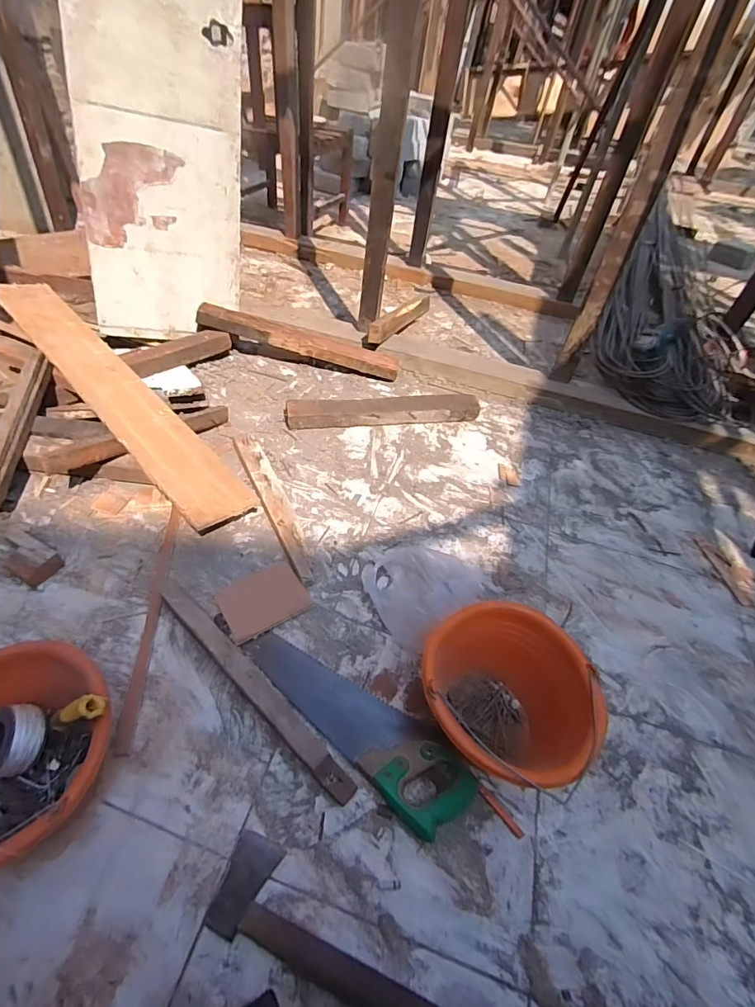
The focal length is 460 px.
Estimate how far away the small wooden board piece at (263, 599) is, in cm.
90.2
